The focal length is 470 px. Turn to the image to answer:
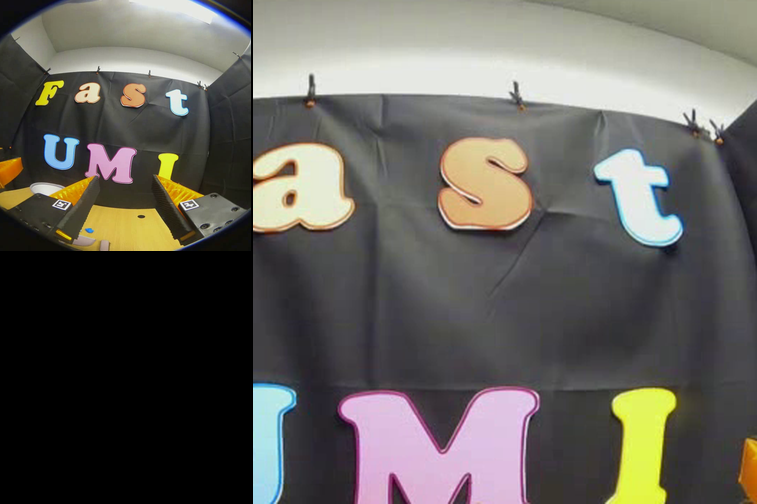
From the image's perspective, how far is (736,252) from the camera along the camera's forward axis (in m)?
0.953

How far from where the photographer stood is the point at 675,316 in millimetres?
843

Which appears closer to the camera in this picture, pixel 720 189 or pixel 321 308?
pixel 321 308

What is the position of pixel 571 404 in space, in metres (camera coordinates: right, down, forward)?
(0.120, 0.272, 0.715)

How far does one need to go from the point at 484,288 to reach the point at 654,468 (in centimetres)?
48.5

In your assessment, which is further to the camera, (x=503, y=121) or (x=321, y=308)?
(x=503, y=121)

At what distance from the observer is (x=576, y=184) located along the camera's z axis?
0.885 metres

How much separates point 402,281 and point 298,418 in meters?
0.289

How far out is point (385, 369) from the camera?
64.7 cm

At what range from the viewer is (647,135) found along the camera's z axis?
101.1cm

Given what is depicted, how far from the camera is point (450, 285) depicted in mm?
729

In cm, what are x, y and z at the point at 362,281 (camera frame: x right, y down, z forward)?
(-22.0, 5.2, 68.9)

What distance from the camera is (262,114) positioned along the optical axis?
759 millimetres

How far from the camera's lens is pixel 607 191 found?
90.1 centimetres

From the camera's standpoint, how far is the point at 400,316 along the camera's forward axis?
26.97 inches

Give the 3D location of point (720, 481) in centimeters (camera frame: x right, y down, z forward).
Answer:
(48.4, 47.7, 75.7)

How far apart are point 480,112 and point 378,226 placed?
356mm

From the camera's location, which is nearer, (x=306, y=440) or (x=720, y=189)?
(x=306, y=440)

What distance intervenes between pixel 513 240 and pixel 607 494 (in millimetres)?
523

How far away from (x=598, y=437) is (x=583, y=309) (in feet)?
0.804

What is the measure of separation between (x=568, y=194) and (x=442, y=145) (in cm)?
25.5
